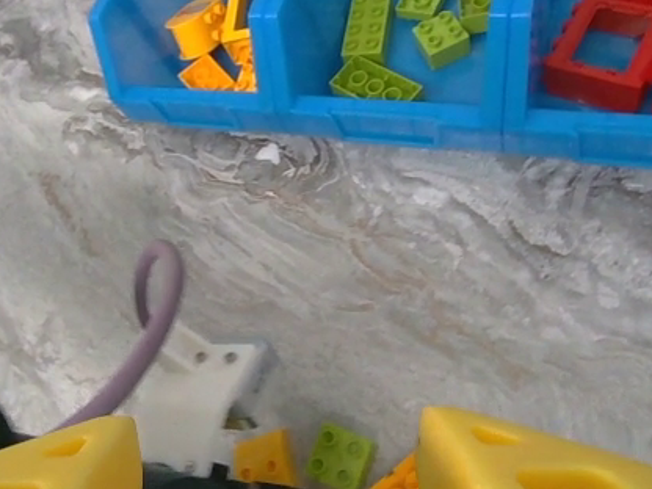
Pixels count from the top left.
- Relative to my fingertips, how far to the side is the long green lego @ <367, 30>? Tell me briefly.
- 0.08 meters to the right or so.
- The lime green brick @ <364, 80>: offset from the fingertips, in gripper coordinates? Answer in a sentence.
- Shift 0.07 meters to the right, 0.04 meters down and 0.38 meters forward.
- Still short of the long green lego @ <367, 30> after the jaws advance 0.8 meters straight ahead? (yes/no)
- No
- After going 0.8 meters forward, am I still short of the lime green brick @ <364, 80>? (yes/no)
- No
